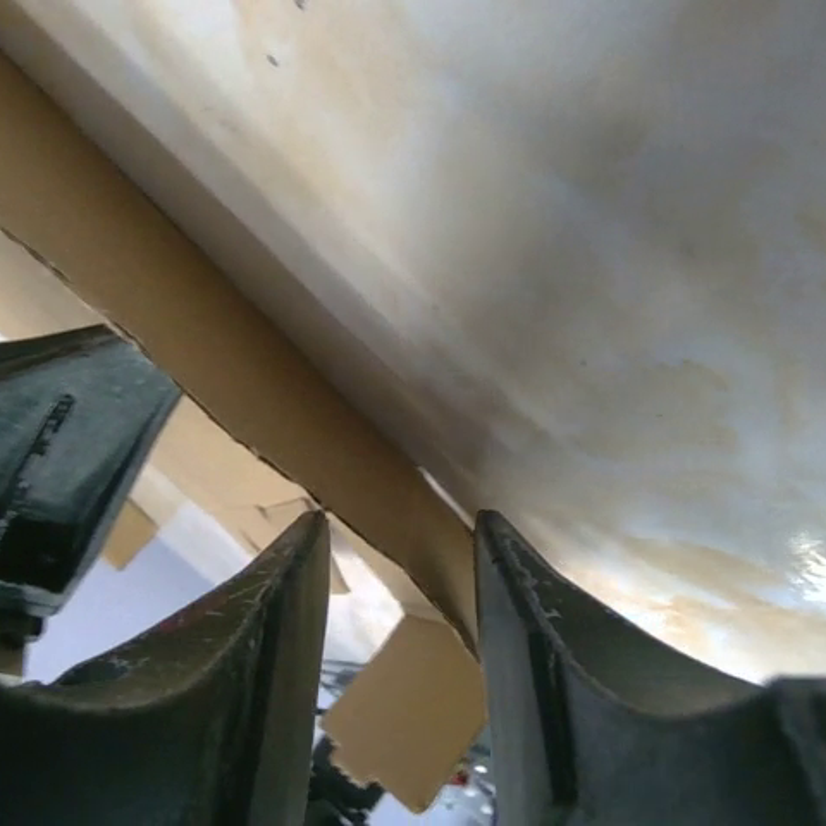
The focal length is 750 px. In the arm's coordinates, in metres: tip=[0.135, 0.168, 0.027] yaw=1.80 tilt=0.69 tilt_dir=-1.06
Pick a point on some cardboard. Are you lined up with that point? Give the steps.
Cardboard: pixel (9, 207)
Spot straight below the gripper: (458, 455)
Offset right in the picture ≈ -0.089 m
Offset up in the picture ≈ 0.037 m
Picture right, in the arm's axes = (cos(yaw), sin(yaw)) = (cos(1.80), sin(1.80)) = (-0.227, 0.974)
Picture up, in the arm's axes = (-sin(yaw), cos(yaw)) = (-0.974, -0.227)
Move = offset right × picture right + offset up × picture up = -0.089 × (-0.227, 0.974) + 0.037 × (-0.974, -0.227) = (-0.016, -0.095) m
New position = tip + move = (0.135, 0.168) + (-0.016, -0.095) = (0.119, 0.073) m
Distance to move = √((-0.016)² + (-0.095)²) = 0.096 m
Lined up (within 0.02 m)? 0.096 ≥ 0.02, so no
